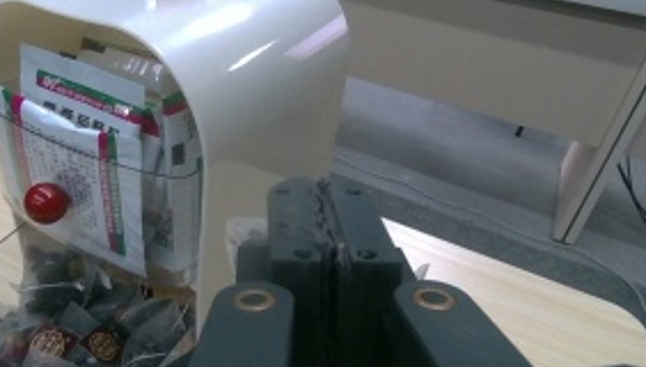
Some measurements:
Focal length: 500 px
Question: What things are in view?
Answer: A glossy white container with a red knob, printed packets, small wrapped bags, a dark gripper, a light wooden tabletop and a desk behind.

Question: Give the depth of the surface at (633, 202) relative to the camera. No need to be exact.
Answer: The depth of the surface at (633, 202) is 189 cm.

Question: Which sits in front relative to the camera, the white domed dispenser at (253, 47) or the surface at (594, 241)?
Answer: Comparing how far the white domed dispenser at (253, 47) and the surface at (594, 241) are from the camera, the nearer is the white domed dispenser at (253, 47).

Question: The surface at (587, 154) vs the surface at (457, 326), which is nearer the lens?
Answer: Between the surface at (587, 154) and the surface at (457, 326), the one that comes first in depth is the surface at (457, 326).

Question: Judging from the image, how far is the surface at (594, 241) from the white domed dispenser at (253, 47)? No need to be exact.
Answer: The distance from the surface at (594, 241) to the white domed dispenser at (253, 47) is 173 cm.

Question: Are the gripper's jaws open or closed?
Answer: Closed

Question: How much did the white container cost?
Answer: Can't tell from the photo.

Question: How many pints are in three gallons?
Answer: There are 24 pints in three gallons.

